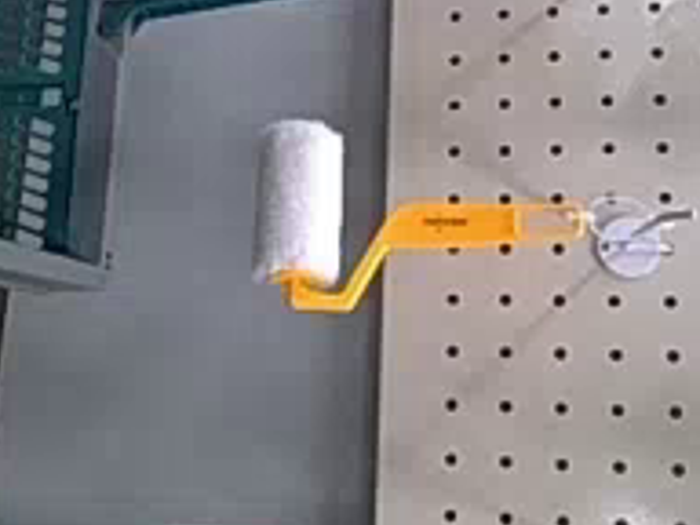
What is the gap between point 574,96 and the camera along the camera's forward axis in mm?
457

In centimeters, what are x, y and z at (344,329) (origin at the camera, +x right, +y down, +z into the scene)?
(-0.4, 4.1, 48.5)

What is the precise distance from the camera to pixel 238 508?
476mm

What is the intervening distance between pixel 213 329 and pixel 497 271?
18.1cm

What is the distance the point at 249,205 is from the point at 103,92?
16.9 cm

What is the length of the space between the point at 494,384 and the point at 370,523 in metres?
0.109

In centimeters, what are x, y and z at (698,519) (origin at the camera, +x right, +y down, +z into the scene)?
(17.5, 13.0, 40.7)

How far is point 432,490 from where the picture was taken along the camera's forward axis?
16.91 inches

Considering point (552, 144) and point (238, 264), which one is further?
point (238, 264)

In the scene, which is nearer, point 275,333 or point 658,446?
point 658,446

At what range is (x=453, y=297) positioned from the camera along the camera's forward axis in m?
0.447

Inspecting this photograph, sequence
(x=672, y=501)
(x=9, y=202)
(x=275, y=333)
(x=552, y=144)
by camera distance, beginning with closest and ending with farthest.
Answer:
1. (x=9, y=202)
2. (x=672, y=501)
3. (x=552, y=144)
4. (x=275, y=333)

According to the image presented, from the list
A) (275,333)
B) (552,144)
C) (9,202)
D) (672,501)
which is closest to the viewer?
(9,202)

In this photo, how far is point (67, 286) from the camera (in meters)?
0.319

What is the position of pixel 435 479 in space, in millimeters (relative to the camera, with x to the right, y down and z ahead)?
(46, 117, 430)

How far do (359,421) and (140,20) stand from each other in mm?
257

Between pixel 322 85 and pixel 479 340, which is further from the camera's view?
pixel 322 85

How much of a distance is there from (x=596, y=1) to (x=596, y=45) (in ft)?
0.093

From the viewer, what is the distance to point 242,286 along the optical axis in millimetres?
502

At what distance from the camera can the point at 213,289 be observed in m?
0.504

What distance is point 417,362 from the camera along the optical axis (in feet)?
1.455

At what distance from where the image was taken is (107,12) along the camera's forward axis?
358 millimetres

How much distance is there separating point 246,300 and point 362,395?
0.095 meters
